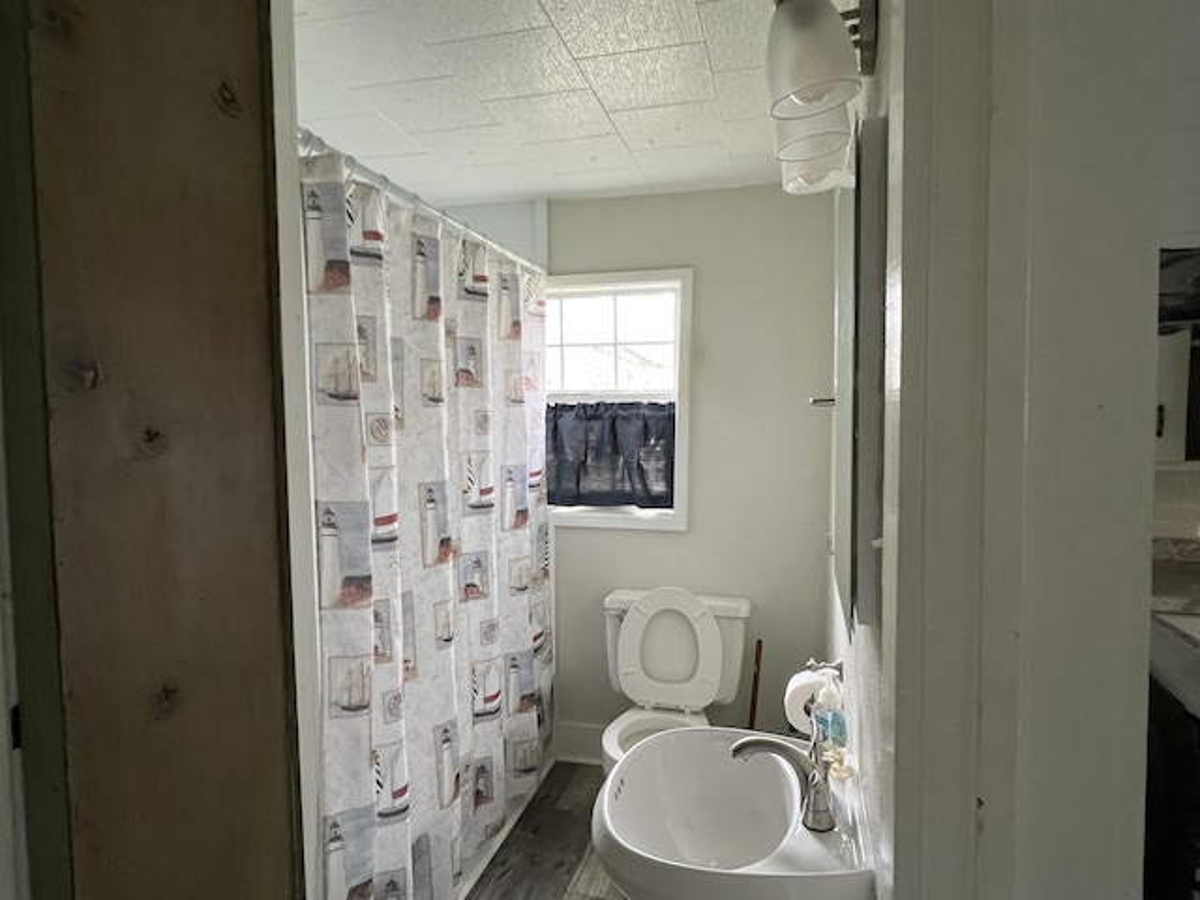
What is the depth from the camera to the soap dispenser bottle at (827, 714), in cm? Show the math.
Edge pixels: (823, 669), (833, 751)
Physical size parallel to the image plane ≈ 16.4 cm
Size in the image = √((833 − 823)² + (751 − 669)²) = 83 px
Focal length ≈ 640 px
Depth = focal length × physical size / size in the image = 640 × 16.4 / 83 = 126.5 cm
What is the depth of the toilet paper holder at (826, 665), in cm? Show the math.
Edge pixels: (805, 662), (843, 672)
Physical size parallel to the image plane ≈ 9.2 cm
Size in the image = √((843 − 805)² + (672 − 662)²) = 39 px
Depth = focal length × physical size / size in the image = 640 × 9.2 / 39 = 151.0 cm
